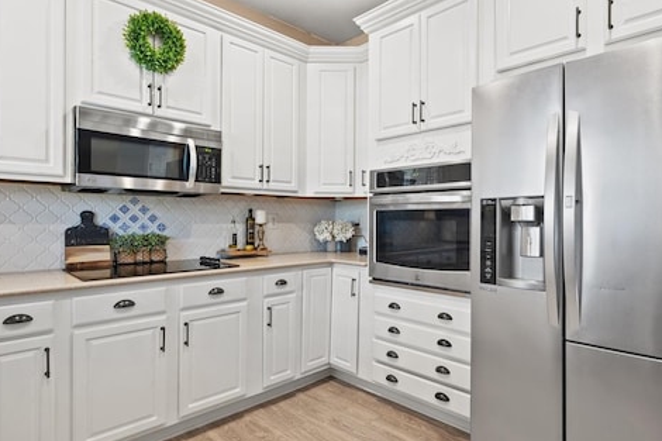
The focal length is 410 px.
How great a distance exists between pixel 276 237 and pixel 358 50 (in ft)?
5.56

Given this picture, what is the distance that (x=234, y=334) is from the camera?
2.62m

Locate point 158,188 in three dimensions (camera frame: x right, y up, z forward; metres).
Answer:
(-1.02, 0.19, 2.53)

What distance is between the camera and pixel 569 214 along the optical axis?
5.15ft

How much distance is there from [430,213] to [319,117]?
1451mm

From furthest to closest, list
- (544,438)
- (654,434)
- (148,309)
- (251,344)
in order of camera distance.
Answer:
(251,344) > (148,309) > (544,438) > (654,434)

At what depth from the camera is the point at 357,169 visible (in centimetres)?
339

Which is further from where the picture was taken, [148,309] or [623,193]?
[148,309]

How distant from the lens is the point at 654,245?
1.42 metres

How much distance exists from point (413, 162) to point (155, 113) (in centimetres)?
161

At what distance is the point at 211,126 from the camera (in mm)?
2851

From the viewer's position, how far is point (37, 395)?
1.92 metres

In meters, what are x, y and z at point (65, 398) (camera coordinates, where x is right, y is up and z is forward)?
(-1.24, -0.83, 1.99)

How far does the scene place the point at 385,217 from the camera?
2735mm

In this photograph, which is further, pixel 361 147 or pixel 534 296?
pixel 361 147

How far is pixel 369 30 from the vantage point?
2951 millimetres

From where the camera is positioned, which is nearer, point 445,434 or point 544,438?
point 544,438

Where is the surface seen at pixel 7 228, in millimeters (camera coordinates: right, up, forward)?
(-1746, -49, 2340)

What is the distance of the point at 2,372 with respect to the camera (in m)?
1.84

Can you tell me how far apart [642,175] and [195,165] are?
7.61 feet

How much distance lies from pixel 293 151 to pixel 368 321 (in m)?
1.46

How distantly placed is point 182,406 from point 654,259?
7.88 ft

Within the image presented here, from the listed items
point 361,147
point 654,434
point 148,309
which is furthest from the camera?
point 361,147
